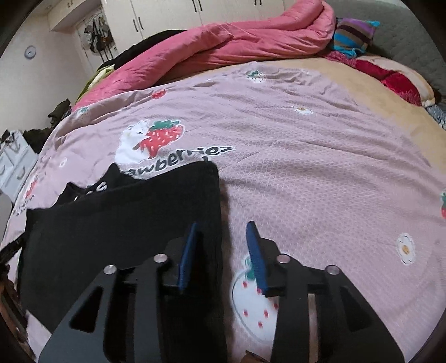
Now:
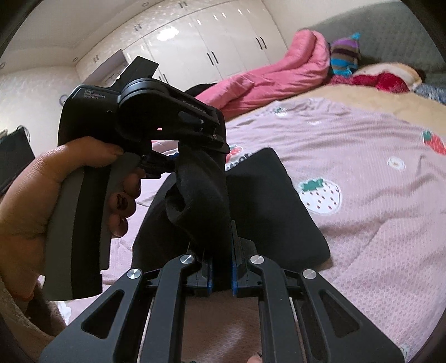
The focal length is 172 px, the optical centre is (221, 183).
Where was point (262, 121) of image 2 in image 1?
[227, 86]
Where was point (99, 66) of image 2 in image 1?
[72, 11]
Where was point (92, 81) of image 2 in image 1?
[62, 27]
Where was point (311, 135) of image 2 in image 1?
[294, 135]
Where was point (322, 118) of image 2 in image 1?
[314, 106]
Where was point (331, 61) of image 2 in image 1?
[334, 35]
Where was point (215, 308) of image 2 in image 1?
out of view
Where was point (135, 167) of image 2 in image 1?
moved
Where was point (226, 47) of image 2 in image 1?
out of view
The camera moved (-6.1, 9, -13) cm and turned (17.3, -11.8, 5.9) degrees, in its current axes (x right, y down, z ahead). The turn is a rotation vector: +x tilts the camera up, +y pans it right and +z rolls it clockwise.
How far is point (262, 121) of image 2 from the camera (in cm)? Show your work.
Same point in image 1: (227, 86)
Lens distortion: too large to triangulate
Depth by eye: about 52.8 cm
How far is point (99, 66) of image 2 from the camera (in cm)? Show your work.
Same point in image 1: (72, 11)
Lens distortion: too large to triangulate
Depth by eye: about 182.0 cm
